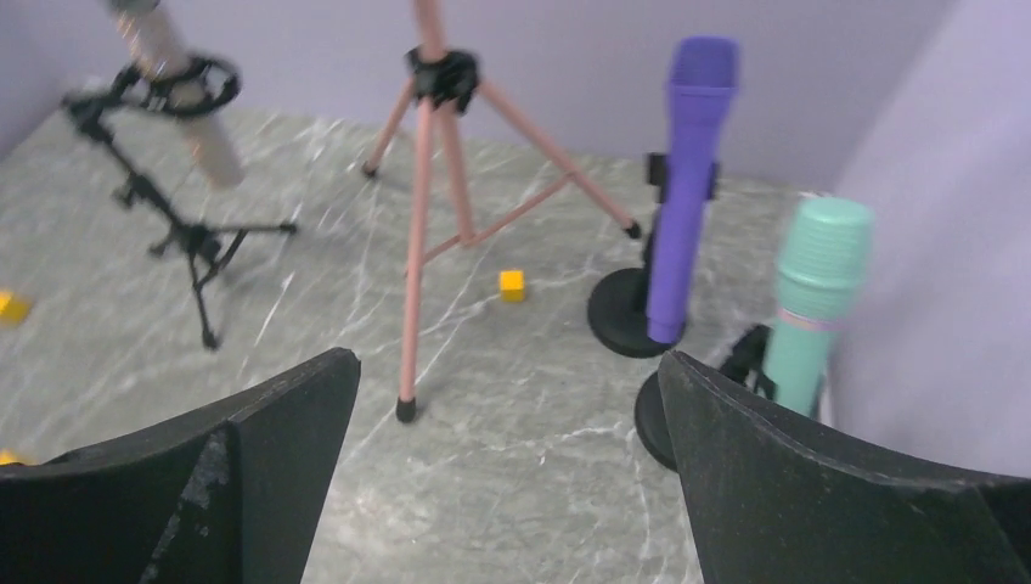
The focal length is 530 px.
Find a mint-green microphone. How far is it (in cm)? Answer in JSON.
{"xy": [821, 264], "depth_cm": 28.1}
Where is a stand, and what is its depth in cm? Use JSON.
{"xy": [445, 82], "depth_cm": 40.4}
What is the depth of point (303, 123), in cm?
77.8
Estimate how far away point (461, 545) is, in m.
0.47
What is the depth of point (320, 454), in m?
0.12
